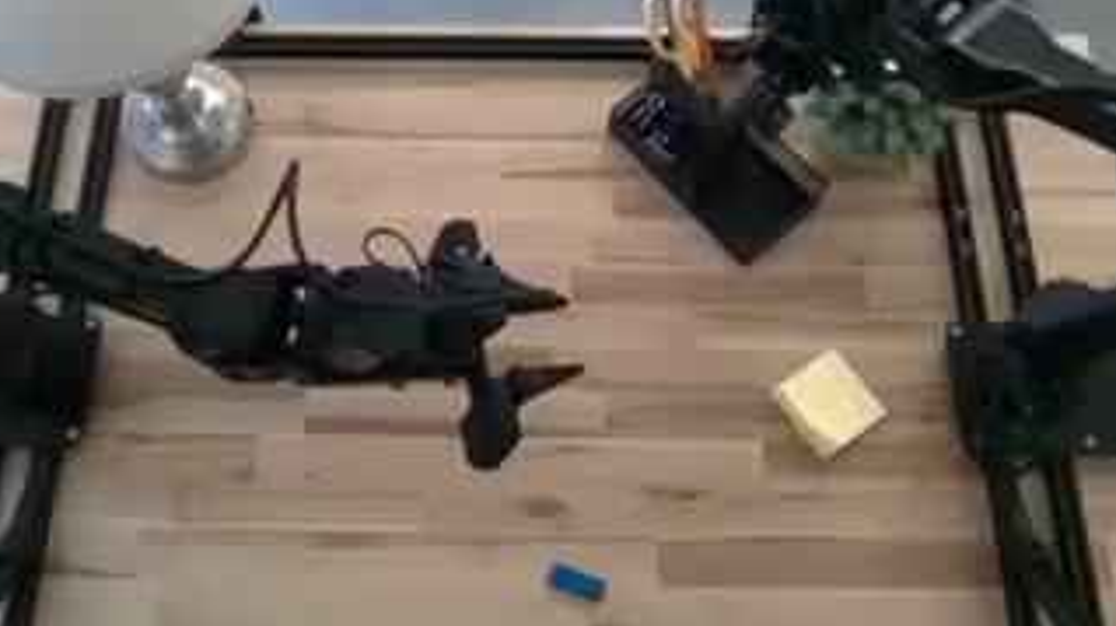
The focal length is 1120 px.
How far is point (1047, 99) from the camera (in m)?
0.755
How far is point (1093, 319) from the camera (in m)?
0.855
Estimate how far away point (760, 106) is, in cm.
91.9
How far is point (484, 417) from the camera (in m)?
0.793
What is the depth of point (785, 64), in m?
0.953
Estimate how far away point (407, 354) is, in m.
0.804
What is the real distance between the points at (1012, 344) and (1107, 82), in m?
0.280
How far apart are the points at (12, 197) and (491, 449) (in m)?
0.361
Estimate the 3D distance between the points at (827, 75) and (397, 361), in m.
0.425
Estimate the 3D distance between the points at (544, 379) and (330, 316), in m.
0.188
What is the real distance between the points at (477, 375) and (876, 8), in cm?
40.5
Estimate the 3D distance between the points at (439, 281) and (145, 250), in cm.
20.5
